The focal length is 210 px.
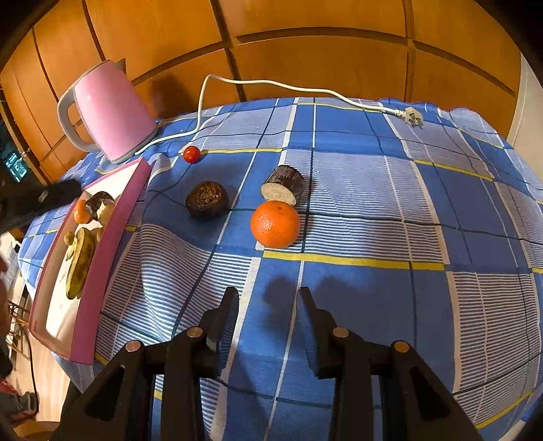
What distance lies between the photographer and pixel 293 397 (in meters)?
0.103

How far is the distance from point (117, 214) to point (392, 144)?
1.224ft

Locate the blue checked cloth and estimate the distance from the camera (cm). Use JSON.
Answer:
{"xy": [373, 190], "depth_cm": 19.4}

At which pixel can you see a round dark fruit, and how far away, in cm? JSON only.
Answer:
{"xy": [207, 199], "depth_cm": 19.6}

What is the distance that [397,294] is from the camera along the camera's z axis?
13.1cm

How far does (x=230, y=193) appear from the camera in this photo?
0.226 m

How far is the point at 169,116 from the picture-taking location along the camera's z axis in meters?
0.467

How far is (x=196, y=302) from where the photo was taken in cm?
14.1

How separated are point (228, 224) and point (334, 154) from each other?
6.12 inches

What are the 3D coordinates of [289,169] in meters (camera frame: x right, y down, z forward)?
(0.020, -0.061, 0.183)

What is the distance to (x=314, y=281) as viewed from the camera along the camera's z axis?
15.1 cm

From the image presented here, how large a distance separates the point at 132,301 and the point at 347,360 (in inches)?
7.34

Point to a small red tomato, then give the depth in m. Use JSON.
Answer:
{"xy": [192, 154], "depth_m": 0.265}

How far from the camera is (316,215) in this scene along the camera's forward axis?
18.8cm

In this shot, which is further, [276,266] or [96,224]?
[96,224]

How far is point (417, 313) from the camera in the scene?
118 mm

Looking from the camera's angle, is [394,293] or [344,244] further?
[344,244]

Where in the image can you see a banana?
(80,263)

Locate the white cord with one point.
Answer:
(257, 82)

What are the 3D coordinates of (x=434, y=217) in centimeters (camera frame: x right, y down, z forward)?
(16.9, -1.9, 16.0)
